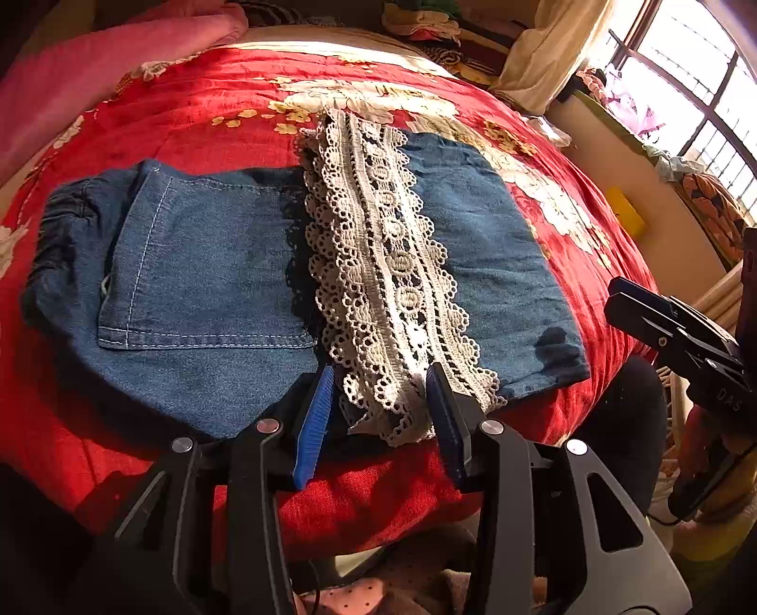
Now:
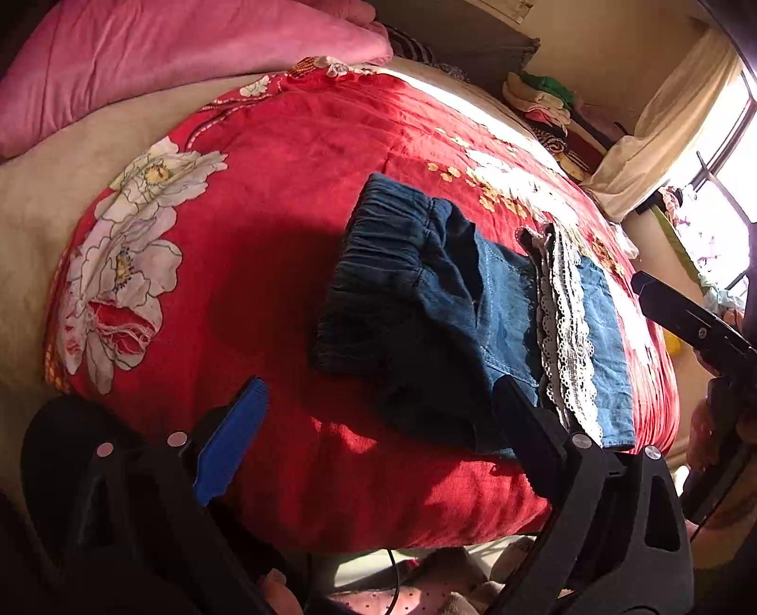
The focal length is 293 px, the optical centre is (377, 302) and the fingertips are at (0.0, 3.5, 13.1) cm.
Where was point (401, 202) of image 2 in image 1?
[61, 205]
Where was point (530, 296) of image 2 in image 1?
[294, 214]
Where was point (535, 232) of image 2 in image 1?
[310, 131]
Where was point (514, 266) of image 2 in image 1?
[269, 185]
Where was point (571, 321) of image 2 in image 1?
[366, 224]
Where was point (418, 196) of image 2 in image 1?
[79, 186]
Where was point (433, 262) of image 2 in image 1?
[71, 254]
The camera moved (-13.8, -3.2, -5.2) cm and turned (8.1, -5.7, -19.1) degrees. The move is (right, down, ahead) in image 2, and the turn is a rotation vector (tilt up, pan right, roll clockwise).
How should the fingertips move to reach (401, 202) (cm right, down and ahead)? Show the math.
Same point in image 1: (61, 205)
Lens distortion: too large to triangulate
Depth by eye ≈ 14.7 cm
Right of the camera ≈ 1.2 cm
Down from the camera ≈ -5.3 cm
From the fingertips = (right, down, depth) - fingertips = (1.2, -5.3, 14.7) - (0.0, 3.5, 13.1) = (1.2, -8.8, 1.6) cm
Would closing now pinch that exact spot? no
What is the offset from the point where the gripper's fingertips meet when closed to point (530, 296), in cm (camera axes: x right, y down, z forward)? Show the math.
Same point in image 1: (294, 214)
Lens distortion: too large to triangulate
Depth by eye ≈ 21.3 cm
Right of the camera ≈ 12.3 cm
Down from the camera ≈ -0.5 cm
From the fingertips = (right, down, depth) - fingertips = (12.3, -0.5, 21.3) - (0.0, 3.5, 13.1) = (12.3, -4.0, 8.2) cm
Would closing now pinch that exact spot? no
